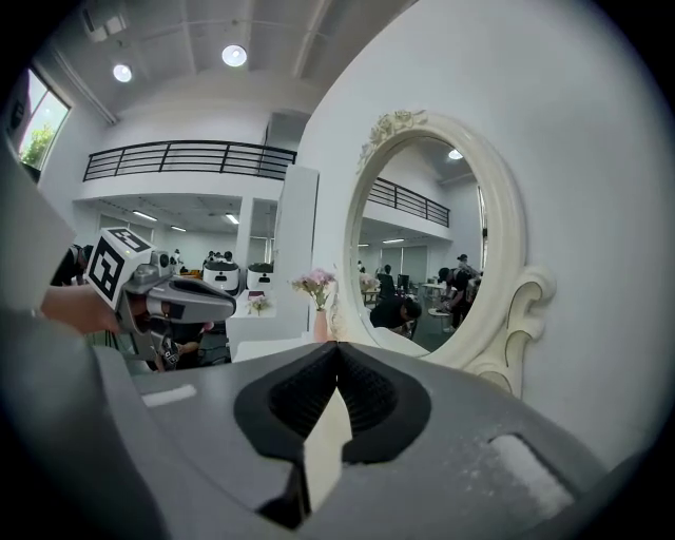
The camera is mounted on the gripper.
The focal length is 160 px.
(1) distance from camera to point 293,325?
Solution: 109.9 centimetres.
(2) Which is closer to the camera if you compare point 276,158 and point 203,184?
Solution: Point 203,184.
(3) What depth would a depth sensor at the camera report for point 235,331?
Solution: 94.1 centimetres.
